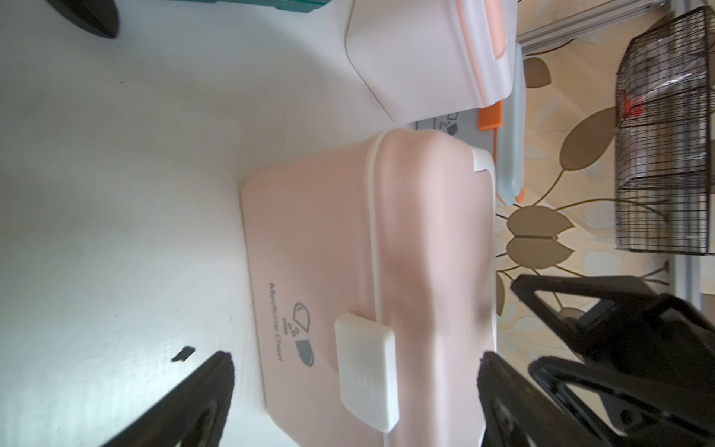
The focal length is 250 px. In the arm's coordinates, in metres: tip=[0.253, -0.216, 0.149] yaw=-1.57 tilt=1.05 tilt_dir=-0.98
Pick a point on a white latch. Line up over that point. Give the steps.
White latch: pixel (365, 371)
Going straight down, the gripper lands at: (198, 306)
Error right in the picture ≈ 0.028 m
Error up in the picture ≈ -0.018 m
Picture right, in the arm's axes = (cos(yaw), sin(yaw)) = (cos(-1.57), sin(-1.57)) = (0.001, -1.000)
Picture up, in the arm's axes = (-sin(yaw), cos(yaw)) = (1.000, 0.001)
Move = error right × picture right + error up × picture up = 0.028 × (0.001, -1.000) + (-0.018) × (1.000, 0.001) = (-0.018, -0.028) m
New position = tip + move = (0.253, -0.216) + (-0.018, -0.028) = (0.235, -0.244) m
Distance to move = √((-0.018)² + (-0.028)²) = 0.033 m
Lined up before moving (within 0.02 m)? 0.033 ≥ 0.02, so no
